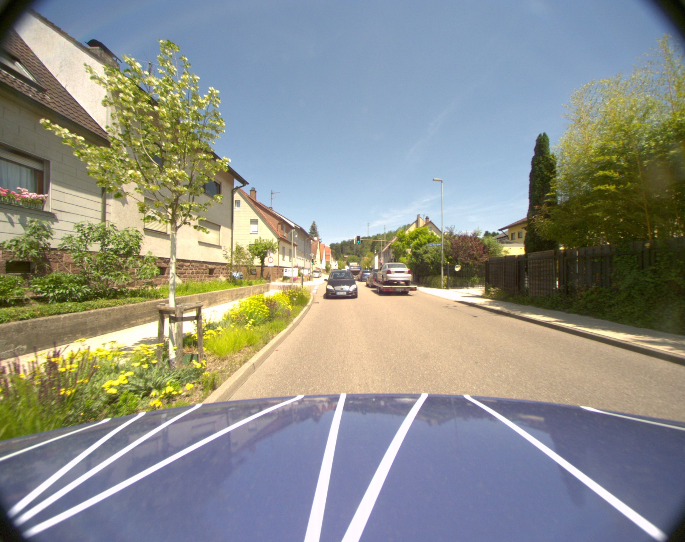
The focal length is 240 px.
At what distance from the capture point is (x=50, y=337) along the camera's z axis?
437 centimetres

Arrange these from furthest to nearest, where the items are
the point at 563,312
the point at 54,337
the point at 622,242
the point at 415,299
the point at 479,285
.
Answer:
1. the point at 479,285
2. the point at 415,299
3. the point at 563,312
4. the point at 622,242
5. the point at 54,337

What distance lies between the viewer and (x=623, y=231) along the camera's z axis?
5909mm

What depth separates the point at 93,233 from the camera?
6703mm

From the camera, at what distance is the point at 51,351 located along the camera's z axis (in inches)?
172

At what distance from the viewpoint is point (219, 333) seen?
16.2 feet

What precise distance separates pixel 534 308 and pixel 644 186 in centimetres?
443

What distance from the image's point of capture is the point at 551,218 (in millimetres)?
9590

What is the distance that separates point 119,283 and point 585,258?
511 inches

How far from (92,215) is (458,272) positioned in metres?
18.6

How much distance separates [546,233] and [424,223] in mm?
44755

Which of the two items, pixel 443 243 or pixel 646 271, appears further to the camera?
pixel 443 243

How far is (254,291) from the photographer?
13.6m

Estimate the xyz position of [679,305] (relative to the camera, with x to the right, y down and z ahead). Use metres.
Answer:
(7.03, 0.66, 5.04)

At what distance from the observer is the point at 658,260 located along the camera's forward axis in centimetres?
538

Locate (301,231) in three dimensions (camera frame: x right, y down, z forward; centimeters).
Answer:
(-697, -692, 3955)

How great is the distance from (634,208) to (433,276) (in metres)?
14.1

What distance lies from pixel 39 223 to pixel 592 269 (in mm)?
15133

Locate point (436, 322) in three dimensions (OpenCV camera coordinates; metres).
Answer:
(2.91, 1.52, 7.58)

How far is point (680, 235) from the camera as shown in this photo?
552 cm

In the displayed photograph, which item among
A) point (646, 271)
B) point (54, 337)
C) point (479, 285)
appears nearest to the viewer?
point (54, 337)

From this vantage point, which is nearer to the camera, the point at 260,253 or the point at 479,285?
the point at 479,285

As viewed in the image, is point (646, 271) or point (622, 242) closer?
point (646, 271)
